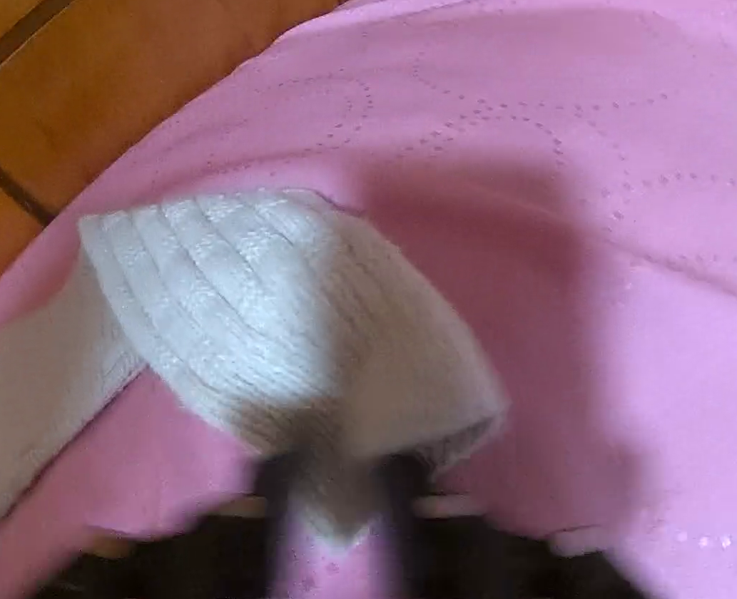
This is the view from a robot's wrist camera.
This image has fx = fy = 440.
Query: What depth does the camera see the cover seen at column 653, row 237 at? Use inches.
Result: 5.2
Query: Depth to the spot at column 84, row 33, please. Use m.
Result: 0.275
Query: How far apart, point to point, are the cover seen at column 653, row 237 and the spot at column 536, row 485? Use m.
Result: 0.095
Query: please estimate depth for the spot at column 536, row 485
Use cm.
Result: 10.4
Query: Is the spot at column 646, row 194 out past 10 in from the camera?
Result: No
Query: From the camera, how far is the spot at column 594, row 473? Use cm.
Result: 10.0
